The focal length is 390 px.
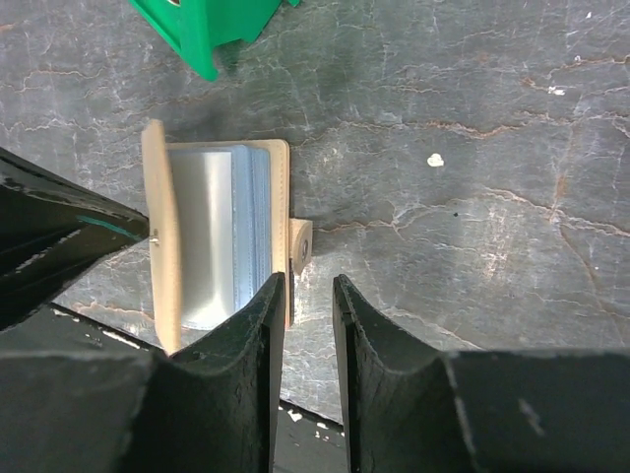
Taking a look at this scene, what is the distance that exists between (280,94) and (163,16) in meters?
0.064

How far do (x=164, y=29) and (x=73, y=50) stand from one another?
0.103 metres

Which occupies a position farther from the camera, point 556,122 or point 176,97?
point 176,97

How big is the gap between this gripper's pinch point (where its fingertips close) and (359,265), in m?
0.056

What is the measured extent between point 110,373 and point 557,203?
18.4 cm

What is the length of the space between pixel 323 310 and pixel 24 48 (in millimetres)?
261

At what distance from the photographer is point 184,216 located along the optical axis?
0.194 m

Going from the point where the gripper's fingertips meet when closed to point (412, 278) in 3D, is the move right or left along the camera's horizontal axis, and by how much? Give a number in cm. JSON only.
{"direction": "right", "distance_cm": 5.2}

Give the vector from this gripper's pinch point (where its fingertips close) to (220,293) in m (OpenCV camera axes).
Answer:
(-0.045, 0.010, 0.047)

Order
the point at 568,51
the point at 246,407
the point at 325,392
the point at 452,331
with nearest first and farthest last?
the point at 246,407, the point at 568,51, the point at 452,331, the point at 325,392

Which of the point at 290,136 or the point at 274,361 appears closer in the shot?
the point at 274,361

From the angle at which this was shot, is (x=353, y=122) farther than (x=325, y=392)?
No

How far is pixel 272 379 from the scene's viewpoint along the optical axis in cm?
9.7

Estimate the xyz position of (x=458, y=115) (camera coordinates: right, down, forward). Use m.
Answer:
(0.066, -0.056, 0.175)

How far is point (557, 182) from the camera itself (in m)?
0.165

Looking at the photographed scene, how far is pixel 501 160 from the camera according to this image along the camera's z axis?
0.171 meters

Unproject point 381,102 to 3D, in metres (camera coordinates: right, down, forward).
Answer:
(0.033, -0.065, 0.185)

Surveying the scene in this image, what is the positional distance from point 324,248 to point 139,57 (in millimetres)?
157

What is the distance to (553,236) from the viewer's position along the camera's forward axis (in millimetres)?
169

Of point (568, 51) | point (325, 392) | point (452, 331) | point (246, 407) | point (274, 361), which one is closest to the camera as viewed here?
point (246, 407)

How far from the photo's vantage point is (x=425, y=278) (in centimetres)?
18.9

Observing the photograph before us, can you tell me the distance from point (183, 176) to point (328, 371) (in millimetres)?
129

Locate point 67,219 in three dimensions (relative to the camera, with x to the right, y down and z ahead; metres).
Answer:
(-0.101, -0.008, 0.157)

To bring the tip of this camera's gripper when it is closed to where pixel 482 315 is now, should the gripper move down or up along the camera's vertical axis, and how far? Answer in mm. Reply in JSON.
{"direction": "down", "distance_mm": 19}

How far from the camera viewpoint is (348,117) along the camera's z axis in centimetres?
19.1

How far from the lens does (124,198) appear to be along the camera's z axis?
24.3cm

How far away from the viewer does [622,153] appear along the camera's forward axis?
0.157 m
